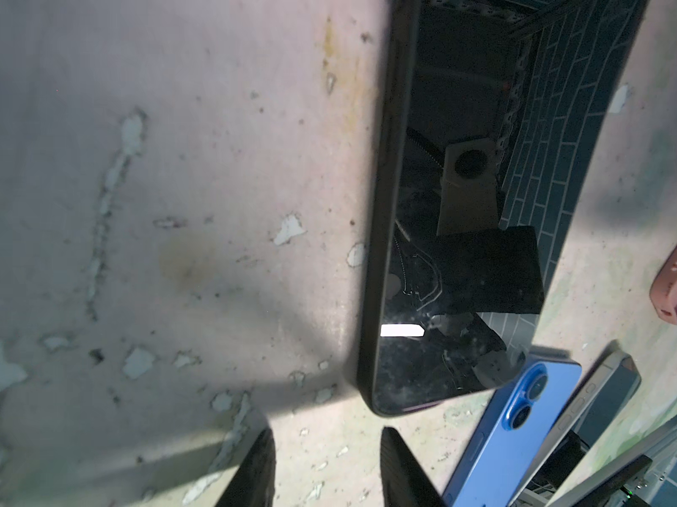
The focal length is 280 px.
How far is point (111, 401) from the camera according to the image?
6.4cm

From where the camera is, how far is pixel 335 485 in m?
0.111

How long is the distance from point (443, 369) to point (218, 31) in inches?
4.34

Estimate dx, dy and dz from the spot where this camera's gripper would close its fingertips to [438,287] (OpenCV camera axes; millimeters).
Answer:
(36, -48, 1)

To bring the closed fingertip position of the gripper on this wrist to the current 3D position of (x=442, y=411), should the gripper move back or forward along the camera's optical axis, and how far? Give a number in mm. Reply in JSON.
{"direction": "forward", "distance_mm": 42}

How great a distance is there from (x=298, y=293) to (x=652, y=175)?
19.4 cm

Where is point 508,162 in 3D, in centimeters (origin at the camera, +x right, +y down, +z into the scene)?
(5.7, -2.8, 10.2)

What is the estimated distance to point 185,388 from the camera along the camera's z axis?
0.072 meters

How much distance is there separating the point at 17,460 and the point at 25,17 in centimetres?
8.3

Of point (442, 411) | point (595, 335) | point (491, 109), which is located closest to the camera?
point (491, 109)

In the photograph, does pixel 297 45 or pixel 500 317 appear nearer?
pixel 297 45

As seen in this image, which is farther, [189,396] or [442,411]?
[442,411]

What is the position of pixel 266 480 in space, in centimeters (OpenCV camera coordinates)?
(-2.0, 5.7, 7.2)

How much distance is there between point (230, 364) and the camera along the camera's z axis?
7.6 centimetres

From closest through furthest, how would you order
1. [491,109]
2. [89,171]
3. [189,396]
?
[89,171]
[189,396]
[491,109]

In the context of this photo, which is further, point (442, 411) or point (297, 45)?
point (442, 411)

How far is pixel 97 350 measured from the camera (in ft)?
0.198

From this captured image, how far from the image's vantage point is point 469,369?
0.351 ft

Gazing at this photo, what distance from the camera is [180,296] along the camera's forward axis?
0.216 ft

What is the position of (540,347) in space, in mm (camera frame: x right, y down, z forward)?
(111, 49, 159)

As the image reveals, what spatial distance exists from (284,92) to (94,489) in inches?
4.12

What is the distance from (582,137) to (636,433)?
0.436 meters

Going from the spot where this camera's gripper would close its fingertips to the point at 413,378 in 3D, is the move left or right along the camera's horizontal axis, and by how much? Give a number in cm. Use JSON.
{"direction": "right", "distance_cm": 3.1}

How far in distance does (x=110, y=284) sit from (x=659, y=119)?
0.224 m

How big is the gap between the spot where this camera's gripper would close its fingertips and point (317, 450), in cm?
1.6

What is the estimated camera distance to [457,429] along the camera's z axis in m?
0.144

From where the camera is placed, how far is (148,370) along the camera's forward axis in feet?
0.219
